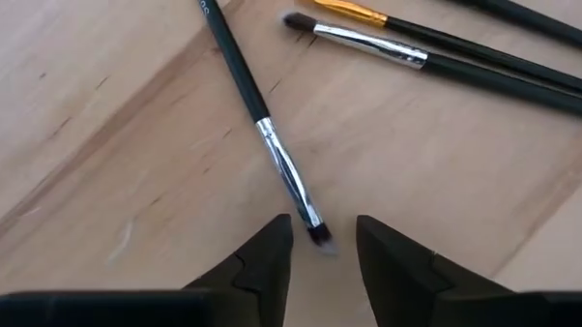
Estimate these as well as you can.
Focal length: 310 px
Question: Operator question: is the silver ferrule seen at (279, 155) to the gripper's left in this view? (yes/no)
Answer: yes

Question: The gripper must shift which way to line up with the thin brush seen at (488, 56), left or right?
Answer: right

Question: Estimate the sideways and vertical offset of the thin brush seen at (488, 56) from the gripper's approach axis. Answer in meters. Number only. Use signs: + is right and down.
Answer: 0.055, -0.058

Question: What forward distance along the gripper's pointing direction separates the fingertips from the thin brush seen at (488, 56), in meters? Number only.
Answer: 0.017

